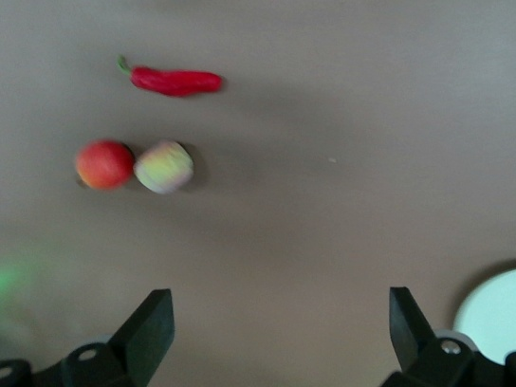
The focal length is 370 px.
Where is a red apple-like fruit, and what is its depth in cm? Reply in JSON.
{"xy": [106, 161], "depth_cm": 55.6}
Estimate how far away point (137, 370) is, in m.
0.117
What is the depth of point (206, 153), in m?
0.582
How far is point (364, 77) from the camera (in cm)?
50.3
